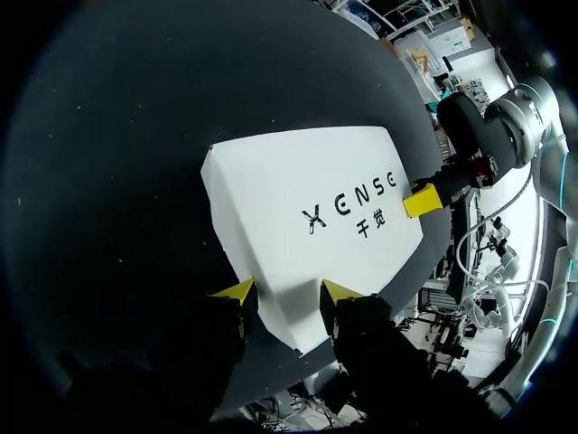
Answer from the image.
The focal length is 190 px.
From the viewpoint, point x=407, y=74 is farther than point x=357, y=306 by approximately 35.7 cm.
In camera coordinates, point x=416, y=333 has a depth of 207.4 cm.
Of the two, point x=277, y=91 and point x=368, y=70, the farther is point x=368, y=70.
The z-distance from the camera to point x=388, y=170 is 18.5 cm.
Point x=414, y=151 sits 31.1 cm from the camera.
